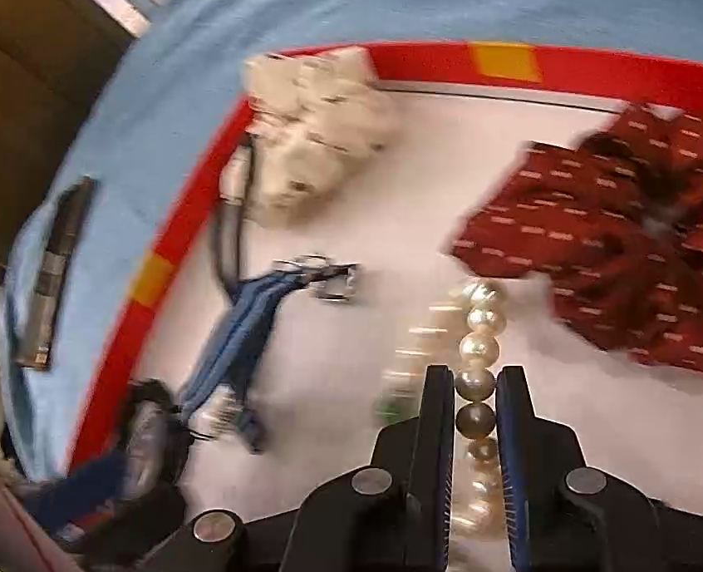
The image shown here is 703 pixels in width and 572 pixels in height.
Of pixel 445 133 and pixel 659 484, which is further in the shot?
pixel 445 133

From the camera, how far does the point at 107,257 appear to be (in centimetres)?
32.0

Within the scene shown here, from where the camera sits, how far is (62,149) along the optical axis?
2.553 feet

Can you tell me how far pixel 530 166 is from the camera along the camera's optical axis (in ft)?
0.40

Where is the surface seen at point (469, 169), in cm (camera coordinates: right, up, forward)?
(4.2, 4.3, 18.0)

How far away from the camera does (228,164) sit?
25.7 cm

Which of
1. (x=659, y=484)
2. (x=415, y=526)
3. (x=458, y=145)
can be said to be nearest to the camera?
(x=415, y=526)

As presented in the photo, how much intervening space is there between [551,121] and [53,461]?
352 mm

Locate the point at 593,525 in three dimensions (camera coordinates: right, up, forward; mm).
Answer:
(35, -38, 67)

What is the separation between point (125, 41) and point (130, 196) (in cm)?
62.0

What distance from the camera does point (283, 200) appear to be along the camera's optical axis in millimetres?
199

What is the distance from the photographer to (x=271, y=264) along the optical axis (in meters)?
0.22

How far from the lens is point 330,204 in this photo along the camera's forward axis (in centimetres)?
21.3

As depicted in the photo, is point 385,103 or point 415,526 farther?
point 385,103

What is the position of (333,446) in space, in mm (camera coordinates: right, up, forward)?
(-8, -54, 169)

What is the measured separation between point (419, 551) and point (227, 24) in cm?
39.8

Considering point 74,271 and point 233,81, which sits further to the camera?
point 74,271

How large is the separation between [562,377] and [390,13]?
21.7cm

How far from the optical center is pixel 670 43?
0.510ft

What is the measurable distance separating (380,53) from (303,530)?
7.52 inches

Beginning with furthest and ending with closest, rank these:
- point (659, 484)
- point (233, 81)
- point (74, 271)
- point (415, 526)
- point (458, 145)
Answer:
point (74, 271)
point (233, 81)
point (458, 145)
point (659, 484)
point (415, 526)

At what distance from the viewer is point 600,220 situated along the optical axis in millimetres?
107

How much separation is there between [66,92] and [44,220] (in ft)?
1.43
